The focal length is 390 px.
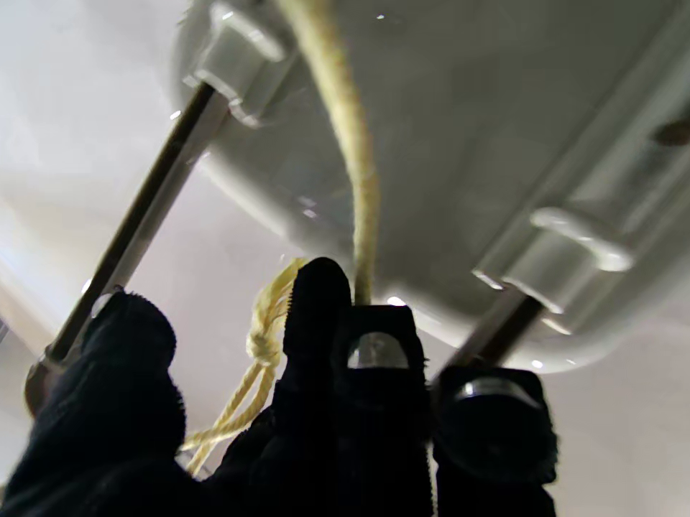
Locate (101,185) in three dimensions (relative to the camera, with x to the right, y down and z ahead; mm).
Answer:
(-261, -78, 397)

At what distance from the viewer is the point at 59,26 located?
0.401 metres

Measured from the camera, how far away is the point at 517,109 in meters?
0.116

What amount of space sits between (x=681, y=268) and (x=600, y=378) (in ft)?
0.868

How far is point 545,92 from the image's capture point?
11.5cm

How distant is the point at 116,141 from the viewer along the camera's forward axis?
0.395 meters

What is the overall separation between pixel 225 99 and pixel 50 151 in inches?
16.55

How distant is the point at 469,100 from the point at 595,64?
0.033 metres

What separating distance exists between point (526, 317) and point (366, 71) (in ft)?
0.261

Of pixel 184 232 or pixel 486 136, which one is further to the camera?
pixel 184 232

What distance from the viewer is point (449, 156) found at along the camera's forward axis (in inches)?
4.65

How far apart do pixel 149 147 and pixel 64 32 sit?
0.538ft

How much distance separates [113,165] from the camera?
0.395 meters

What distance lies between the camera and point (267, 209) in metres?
0.123

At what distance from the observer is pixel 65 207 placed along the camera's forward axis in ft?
1.315

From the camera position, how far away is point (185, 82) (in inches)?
4.43

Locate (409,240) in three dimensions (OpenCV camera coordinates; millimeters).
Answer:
(19, -5, 122)

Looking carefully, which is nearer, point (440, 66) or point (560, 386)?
point (440, 66)

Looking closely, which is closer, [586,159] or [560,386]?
[586,159]

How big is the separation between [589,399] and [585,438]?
0.033 metres

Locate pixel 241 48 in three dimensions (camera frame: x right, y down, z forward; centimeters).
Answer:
(-2.7, -5.4, 10.0)
